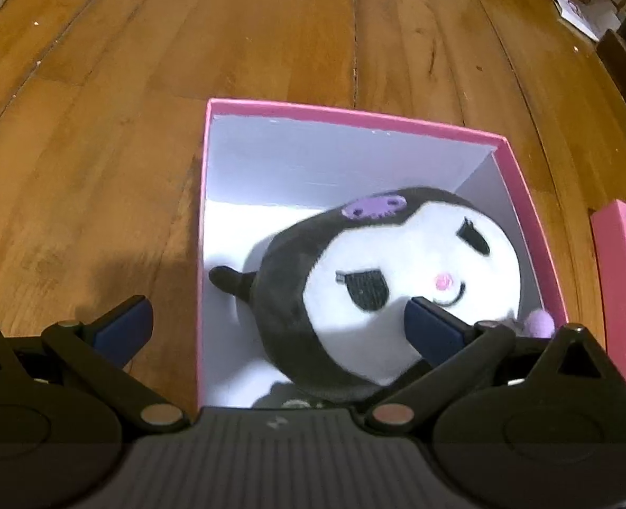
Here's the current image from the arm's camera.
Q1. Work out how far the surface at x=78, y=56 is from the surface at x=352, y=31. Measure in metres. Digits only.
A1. 0.317

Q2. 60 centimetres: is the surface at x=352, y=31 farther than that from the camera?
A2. No.

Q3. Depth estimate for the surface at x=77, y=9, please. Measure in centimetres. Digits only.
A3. 32.9

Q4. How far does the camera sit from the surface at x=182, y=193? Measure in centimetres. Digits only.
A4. 27.9

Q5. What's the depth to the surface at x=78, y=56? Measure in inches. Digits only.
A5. 12.0

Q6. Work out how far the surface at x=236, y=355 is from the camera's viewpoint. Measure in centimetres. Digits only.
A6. 24.2

